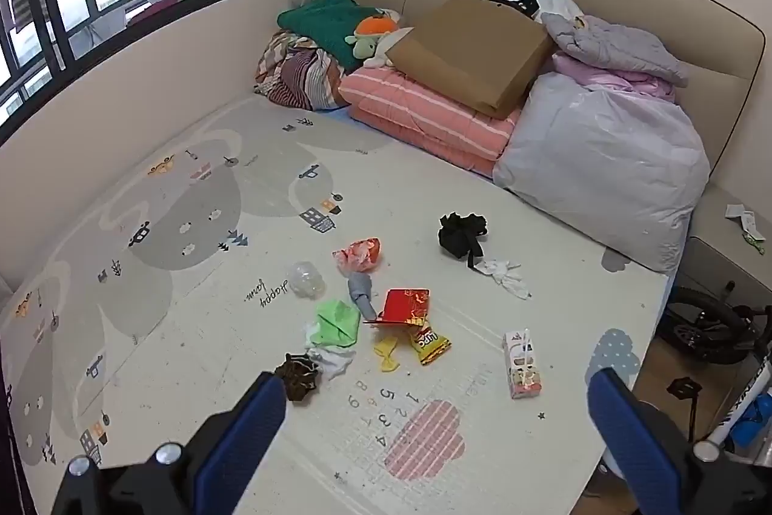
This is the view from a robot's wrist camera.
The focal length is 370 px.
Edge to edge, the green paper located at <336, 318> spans 85 mm.
